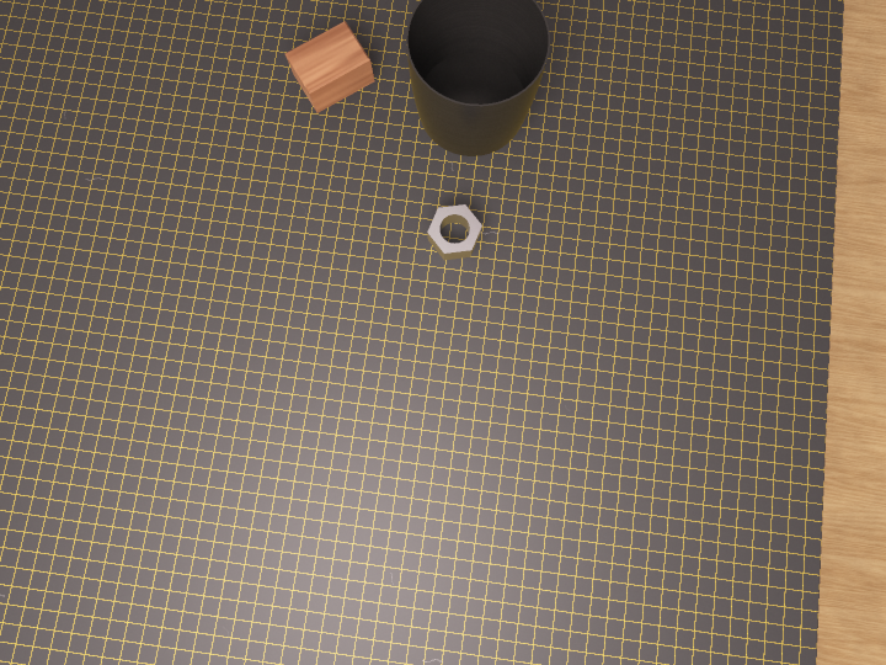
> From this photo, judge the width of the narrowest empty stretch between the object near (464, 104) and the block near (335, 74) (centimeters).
approx. 3 cm
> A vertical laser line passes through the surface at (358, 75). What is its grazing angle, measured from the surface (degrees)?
approx. 0°
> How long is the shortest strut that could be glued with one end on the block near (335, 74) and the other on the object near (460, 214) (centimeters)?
approx. 11 cm
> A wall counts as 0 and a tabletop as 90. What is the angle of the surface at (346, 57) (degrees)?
approx. 90°
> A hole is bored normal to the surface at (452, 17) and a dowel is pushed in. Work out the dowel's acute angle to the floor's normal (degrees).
approx. 88°
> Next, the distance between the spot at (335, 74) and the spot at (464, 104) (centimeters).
approx. 11 cm
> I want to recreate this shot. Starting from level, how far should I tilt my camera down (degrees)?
approx. 81°
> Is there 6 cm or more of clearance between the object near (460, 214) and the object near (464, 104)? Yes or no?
no
